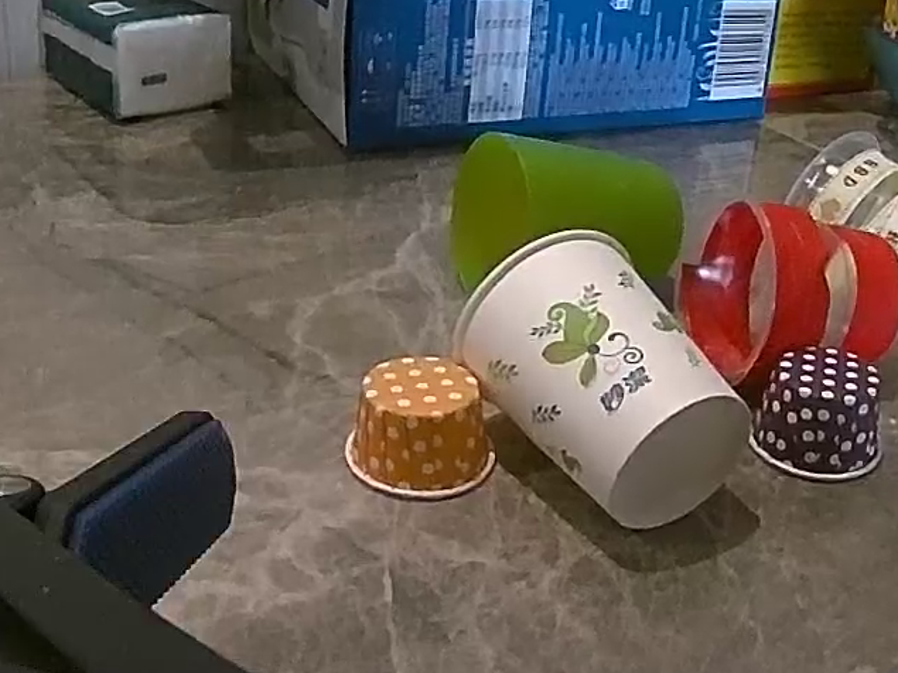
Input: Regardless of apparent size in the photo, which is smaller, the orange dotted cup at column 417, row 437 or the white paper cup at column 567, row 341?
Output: the orange dotted cup
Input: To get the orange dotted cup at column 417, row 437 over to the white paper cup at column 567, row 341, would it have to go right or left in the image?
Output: right
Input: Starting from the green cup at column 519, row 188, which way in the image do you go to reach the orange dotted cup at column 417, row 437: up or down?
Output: down
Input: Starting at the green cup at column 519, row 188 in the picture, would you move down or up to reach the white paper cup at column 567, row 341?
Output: down
